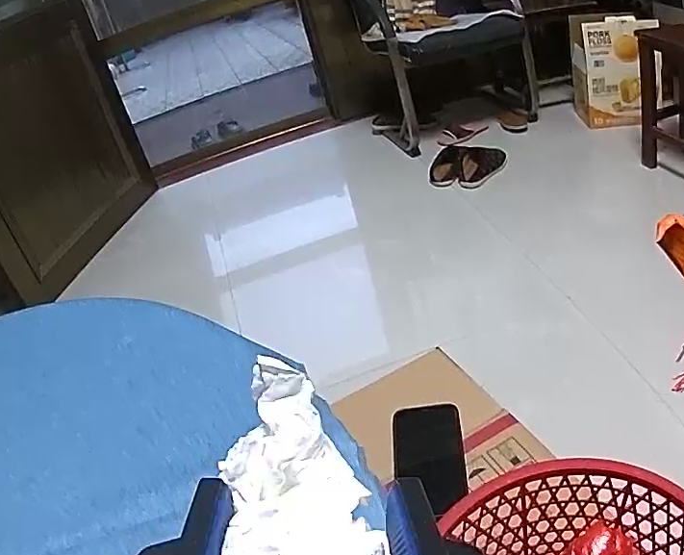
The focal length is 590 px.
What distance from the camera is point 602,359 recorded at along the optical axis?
4.045 feet

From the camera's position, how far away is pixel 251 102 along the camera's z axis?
2.964m

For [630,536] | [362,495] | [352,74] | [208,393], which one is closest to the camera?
[362,495]

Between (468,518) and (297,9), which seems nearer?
(468,518)

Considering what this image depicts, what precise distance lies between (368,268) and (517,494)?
1.323 meters

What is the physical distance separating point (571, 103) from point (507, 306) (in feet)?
4.796

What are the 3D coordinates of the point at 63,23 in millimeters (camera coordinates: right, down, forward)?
(-1096, -1065, 2055)

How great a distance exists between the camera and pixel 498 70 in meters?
2.665

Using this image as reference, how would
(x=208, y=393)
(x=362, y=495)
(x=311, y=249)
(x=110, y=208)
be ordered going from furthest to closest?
(x=110, y=208), (x=311, y=249), (x=208, y=393), (x=362, y=495)

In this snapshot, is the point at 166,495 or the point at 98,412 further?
the point at 98,412

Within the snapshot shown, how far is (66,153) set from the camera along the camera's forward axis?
213.2 centimetres

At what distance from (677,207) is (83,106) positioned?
2237mm

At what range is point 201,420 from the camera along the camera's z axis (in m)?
0.476

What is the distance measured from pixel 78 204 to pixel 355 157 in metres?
1.147

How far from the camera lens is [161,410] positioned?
497mm

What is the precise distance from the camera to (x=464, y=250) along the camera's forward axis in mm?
1694

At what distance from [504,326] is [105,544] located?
1168 mm

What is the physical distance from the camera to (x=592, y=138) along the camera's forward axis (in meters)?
2.128

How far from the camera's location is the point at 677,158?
1.902 metres

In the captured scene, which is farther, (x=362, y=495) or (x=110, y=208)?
(x=110, y=208)

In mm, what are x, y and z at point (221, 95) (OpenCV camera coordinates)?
(-602, -946, 2903)

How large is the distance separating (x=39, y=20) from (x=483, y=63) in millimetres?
1998

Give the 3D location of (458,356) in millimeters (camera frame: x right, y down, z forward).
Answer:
(273, 180, 1354)
